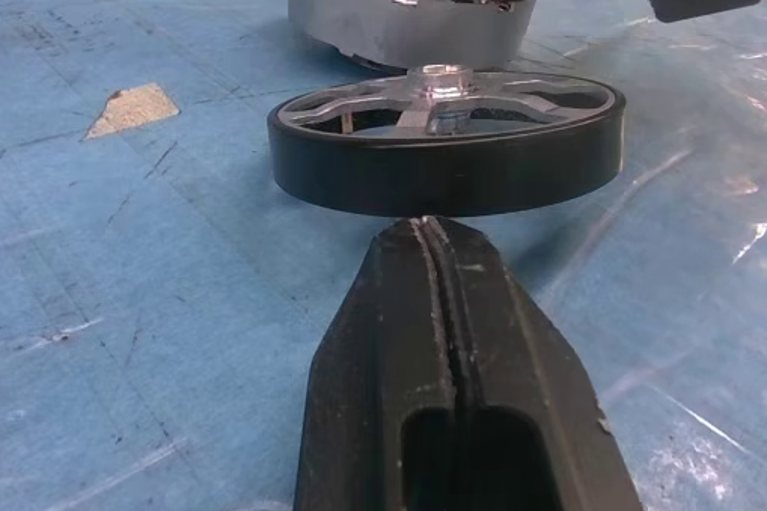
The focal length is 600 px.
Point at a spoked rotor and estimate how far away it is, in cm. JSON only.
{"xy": [448, 140], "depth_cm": 10.9}
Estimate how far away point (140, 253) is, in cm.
13.1
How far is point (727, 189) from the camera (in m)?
0.17
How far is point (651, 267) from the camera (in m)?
0.14
